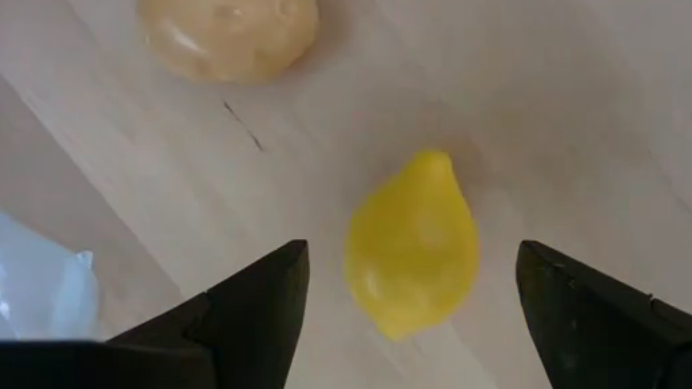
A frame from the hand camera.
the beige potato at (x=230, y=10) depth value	12 cm
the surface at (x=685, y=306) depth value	14 cm
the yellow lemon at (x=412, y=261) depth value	12 cm
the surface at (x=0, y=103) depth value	19 cm
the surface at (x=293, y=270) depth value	9 cm
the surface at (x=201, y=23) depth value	12 cm
